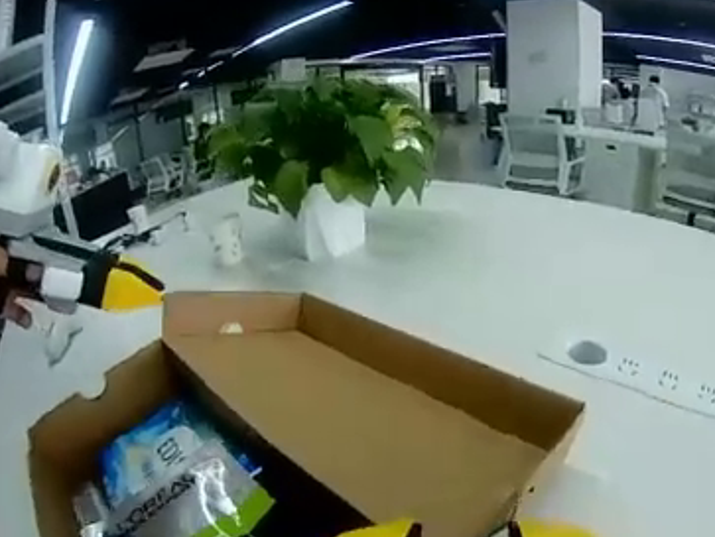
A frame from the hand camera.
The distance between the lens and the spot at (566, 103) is 4.509 metres.
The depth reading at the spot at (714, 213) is 2.011 metres.
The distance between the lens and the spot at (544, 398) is 0.242 metres.
